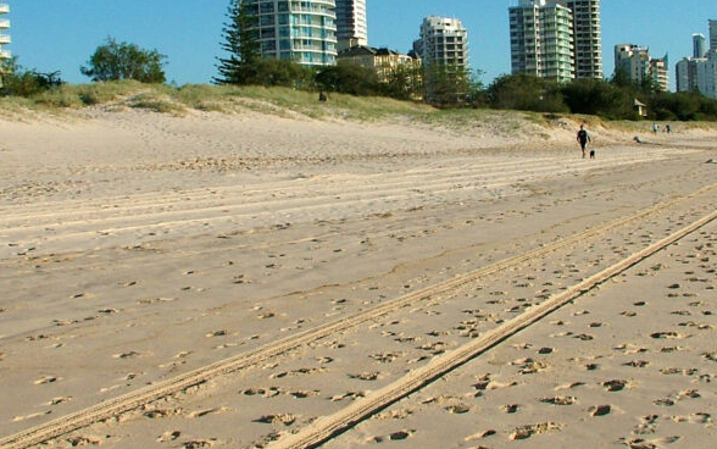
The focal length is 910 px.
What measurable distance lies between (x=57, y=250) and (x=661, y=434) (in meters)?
7.93

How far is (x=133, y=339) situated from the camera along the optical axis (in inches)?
259

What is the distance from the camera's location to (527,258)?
9.99 metres

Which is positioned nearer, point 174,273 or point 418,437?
point 418,437

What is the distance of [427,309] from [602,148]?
36.8 metres

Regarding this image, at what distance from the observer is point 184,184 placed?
17967 mm

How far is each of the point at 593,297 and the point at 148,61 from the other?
242 feet

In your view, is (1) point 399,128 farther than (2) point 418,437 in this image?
Yes

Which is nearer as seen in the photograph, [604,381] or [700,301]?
[604,381]

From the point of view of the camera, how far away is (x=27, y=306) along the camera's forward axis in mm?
7736

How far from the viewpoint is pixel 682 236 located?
11.9m

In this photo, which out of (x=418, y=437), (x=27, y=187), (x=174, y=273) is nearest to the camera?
(x=418, y=437)

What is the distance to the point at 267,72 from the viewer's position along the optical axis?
73.6 metres

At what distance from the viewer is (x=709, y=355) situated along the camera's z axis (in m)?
5.83

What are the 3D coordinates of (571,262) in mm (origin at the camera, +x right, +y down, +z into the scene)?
(2287, 413, 9676)

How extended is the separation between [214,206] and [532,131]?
107 feet

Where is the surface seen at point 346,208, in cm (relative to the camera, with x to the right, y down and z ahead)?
(-18, -28, 1521)

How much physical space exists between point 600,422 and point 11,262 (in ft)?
23.3

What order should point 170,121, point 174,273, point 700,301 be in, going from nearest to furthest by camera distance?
point 700,301 → point 174,273 → point 170,121

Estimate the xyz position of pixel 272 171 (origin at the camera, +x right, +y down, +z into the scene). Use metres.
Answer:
(-2.04, -1.28, 21.88)

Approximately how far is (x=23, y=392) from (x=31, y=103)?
1254 inches

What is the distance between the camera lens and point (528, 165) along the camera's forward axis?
27.8 metres

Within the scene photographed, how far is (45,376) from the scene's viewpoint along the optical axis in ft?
18.6
